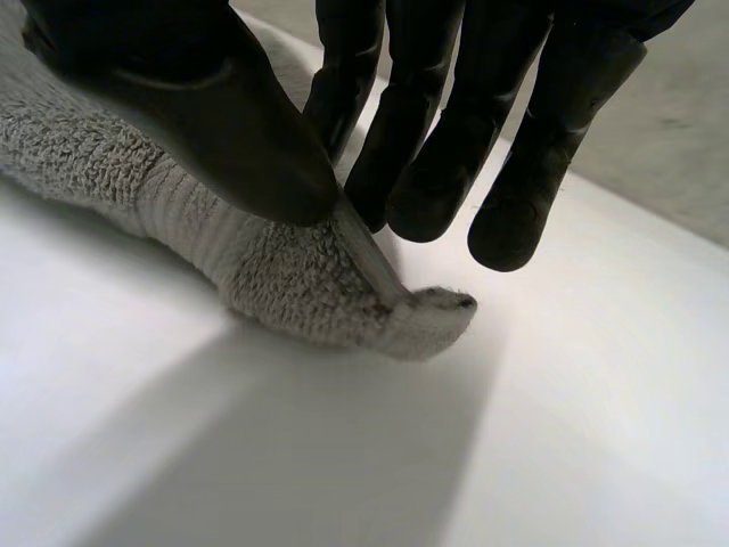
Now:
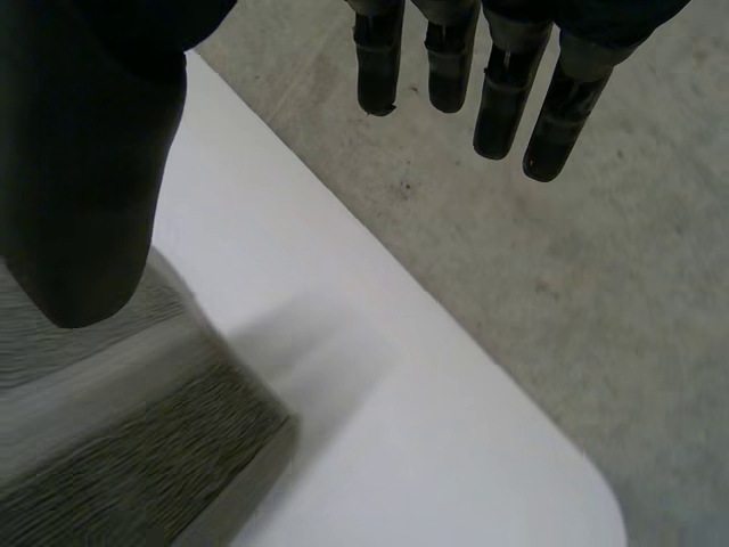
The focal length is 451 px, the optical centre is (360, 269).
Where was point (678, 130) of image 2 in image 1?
out of view
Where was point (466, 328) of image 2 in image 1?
[605, 187]
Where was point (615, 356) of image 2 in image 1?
out of view
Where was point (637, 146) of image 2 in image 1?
out of view
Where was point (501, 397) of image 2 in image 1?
[660, 228]
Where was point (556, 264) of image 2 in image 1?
[678, 97]
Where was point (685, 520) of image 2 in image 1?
out of view
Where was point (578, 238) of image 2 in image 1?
[694, 64]
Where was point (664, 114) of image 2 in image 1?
out of view
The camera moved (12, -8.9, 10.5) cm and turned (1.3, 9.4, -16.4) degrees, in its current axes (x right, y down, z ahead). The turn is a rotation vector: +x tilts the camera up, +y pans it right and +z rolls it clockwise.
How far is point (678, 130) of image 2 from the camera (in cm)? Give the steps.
Same point in image 1: out of view, so can't triangulate
Depth by eye ≈ 44.4 cm
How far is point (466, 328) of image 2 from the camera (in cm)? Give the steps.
Same point in image 1: (605, 187)
Lens distortion: small
Corrected for the turn = (605, 187) rotated by (-1.3, -9.4, 16.4) degrees = (527, 260)
Parallax in y = 260 - 328 = -68 px
Pixels from centre = 260 - 269 = -9 px
Depth = (focal length × move down - pixels from centre × move ahead) / parallax = (451 × (-8.9) - (-9) × 10.5) / (-68) = (-4013.9 - (-94.5)) / (-68) = -3919.4 / (-68) = 57.6 cm
